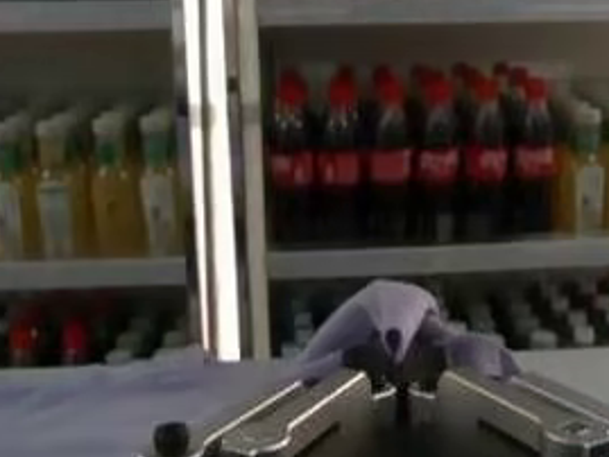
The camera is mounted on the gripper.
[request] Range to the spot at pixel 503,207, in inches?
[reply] 42.8 inches
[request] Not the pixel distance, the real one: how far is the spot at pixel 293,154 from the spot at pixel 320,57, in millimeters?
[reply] 364 millimeters
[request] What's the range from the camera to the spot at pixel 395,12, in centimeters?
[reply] 102.6 centimeters
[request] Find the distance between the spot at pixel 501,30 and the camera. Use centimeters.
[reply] 134.5 centimeters
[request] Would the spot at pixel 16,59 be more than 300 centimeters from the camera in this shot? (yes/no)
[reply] no
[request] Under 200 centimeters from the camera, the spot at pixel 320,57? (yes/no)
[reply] yes
